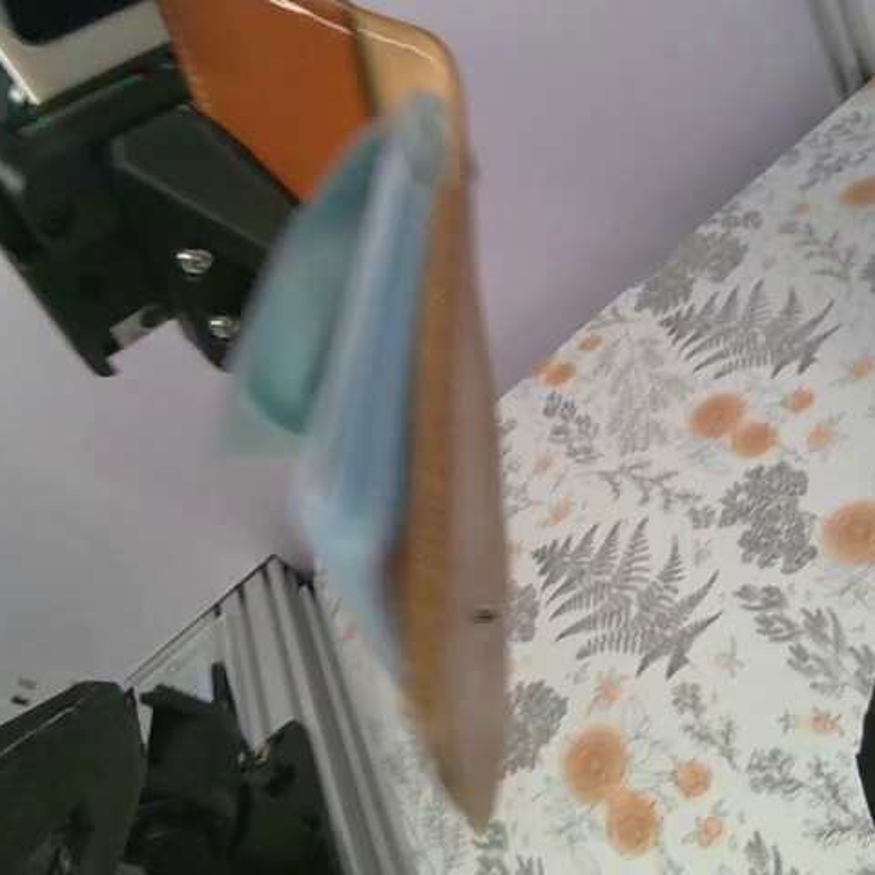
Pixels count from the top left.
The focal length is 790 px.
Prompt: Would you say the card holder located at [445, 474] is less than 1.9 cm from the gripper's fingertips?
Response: No.

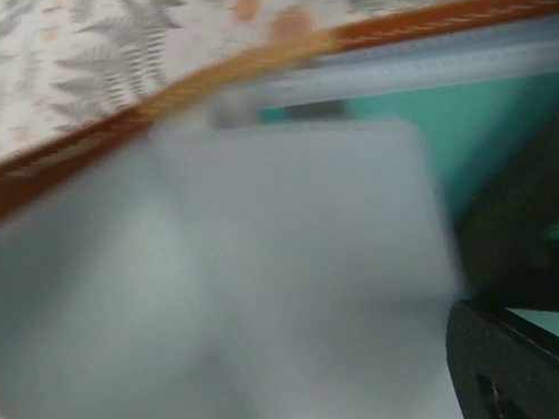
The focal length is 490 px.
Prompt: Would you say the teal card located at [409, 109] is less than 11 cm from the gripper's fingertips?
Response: Yes.

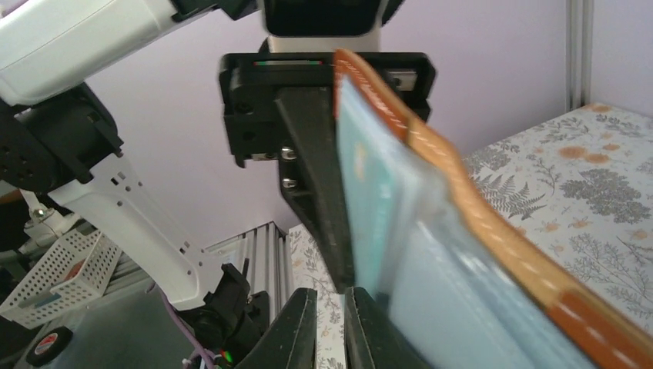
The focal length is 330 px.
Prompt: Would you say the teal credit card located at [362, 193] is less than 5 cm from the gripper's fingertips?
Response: Yes.

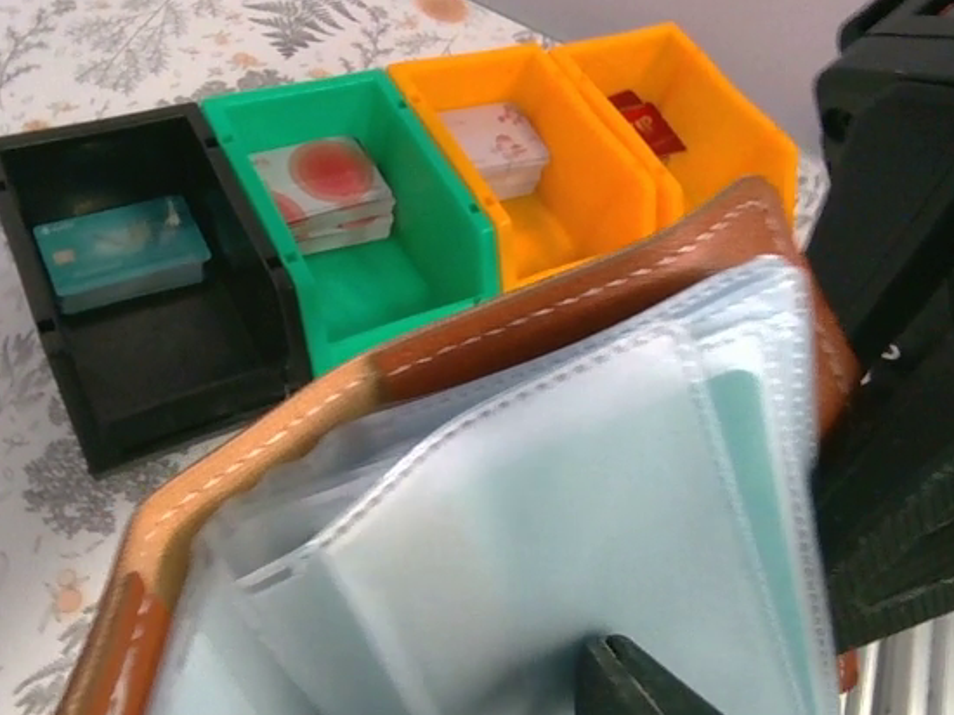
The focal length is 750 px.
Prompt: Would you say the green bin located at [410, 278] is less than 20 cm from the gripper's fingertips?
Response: No.

